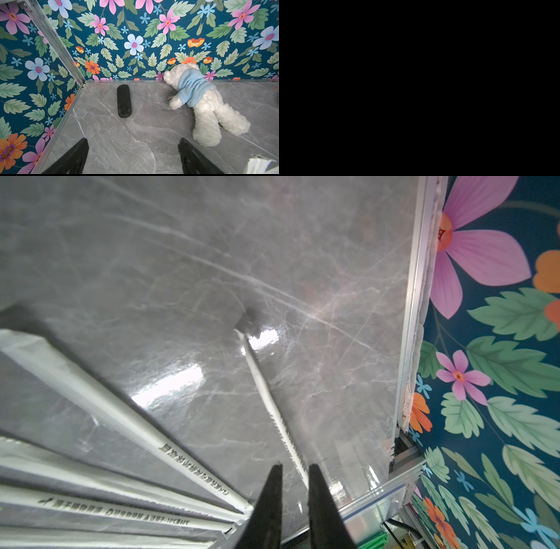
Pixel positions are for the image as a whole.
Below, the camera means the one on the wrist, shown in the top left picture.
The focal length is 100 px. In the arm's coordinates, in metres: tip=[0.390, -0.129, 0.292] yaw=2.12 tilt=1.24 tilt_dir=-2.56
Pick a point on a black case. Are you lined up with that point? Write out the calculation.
Black case: pixel (123, 100)
Where the gripper would land if lowered straight down: (142, 173)
Gap right in the picture ≈ -0.066 m
Gap up in the picture ≈ 0.227 m
Picture right, in the arm's axes = (cos(yaw), sin(yaw)) = (cos(2.12), sin(2.12)) = (-0.522, 0.853)
Picture up, in the arm's axes = (-sin(yaw), cos(yaw)) = (-0.853, -0.522)
Move = gap right · picture right + gap up · picture up = -0.066 · (-0.522, 0.853) + 0.227 · (-0.853, -0.522) = (-0.159, -0.175) m
New position = tip + move = (0.390, -0.129) + (-0.159, -0.175) = (0.231, -0.304) m
Length of the move = √((-0.159)² + (-0.175)²) = 0.236 m
Lined up (within 0.02 m)? 0.236 ≥ 0.02, so no
